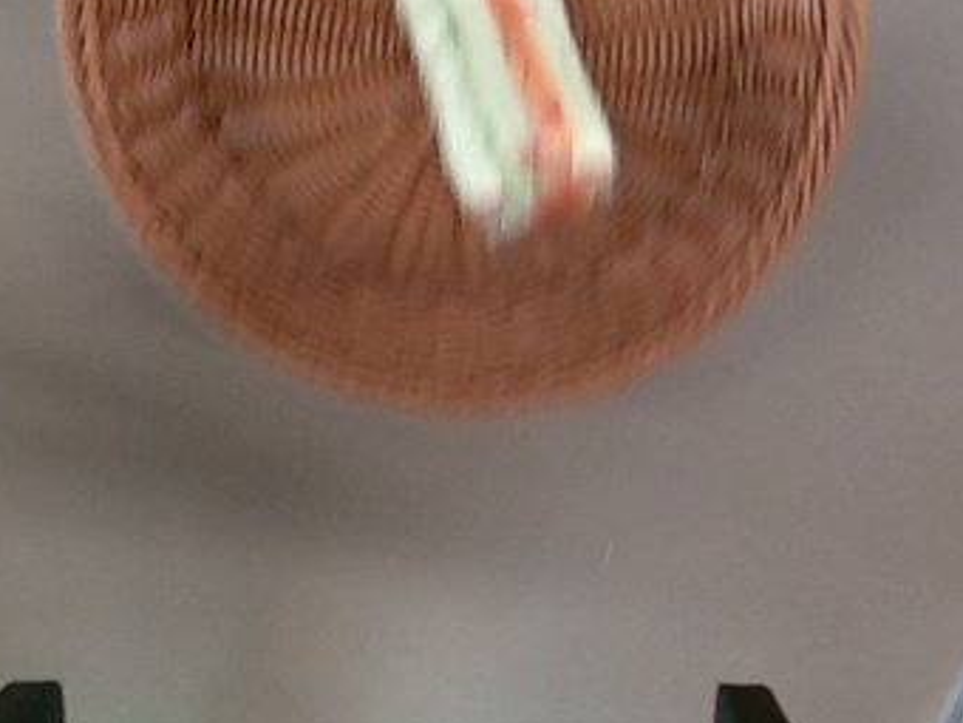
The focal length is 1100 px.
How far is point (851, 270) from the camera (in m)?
0.486
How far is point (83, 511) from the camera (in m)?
0.570
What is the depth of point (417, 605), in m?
0.585
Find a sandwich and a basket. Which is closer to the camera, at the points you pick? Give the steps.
Sandwich: at (497, 24), depth ≈ 35.9 cm
Basket: at (216, 106), depth ≈ 46.0 cm
Comparison: 35.9 < 46.0
Answer: sandwich
